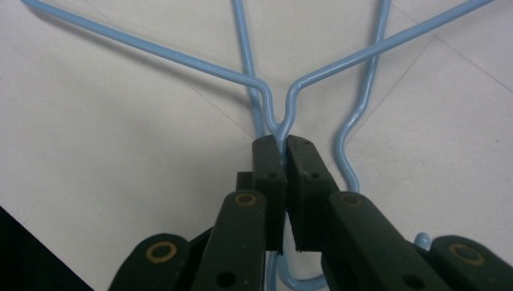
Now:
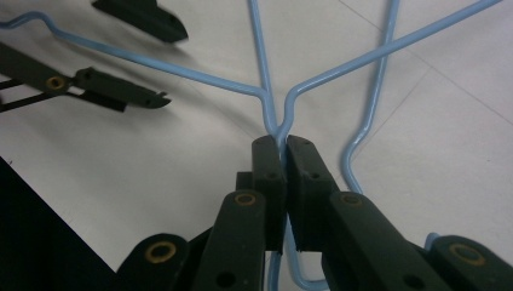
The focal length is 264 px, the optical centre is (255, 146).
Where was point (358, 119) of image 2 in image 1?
[353, 97]
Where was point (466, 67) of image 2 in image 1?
[474, 36]
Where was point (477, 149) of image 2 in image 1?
[484, 129]
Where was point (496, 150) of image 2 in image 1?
[506, 130]
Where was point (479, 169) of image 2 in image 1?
[487, 151]
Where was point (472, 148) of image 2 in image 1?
[479, 128]
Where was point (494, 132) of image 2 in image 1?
[503, 110]
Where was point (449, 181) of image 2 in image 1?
[453, 165]
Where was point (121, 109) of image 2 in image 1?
moved
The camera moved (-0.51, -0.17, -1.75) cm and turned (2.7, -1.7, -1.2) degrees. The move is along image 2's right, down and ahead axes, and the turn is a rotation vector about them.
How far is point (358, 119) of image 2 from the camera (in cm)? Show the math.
Match in image 1: (353, 97)
Lens distortion: small
Corrected for the turn = (353, 97) rotated by (-2.7, 1.7, 1.2) degrees = (362, 111)
Shift in y = 111 − 119 = -8 px, too small to triangulate
Depth ≈ 14.2 cm
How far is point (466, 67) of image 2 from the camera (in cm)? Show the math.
Match in image 1: (474, 36)
Lens distortion: small
Corrected for the turn = (474, 36) rotated by (-2.7, 1.7, 1.2) degrees = (486, 52)
Shift in x = 486 − 466 = 20 px
Pixels from centre = 486 − 255 = 231 px
Depth = (focal length × move right − pixels from centre × move ahead) / shift = (264 × (-0.51) − 231 × (-1.75)) / 20 = (-134.64 − (-404.25)) / 20 = 269.61 / 20 = 13.5 cm
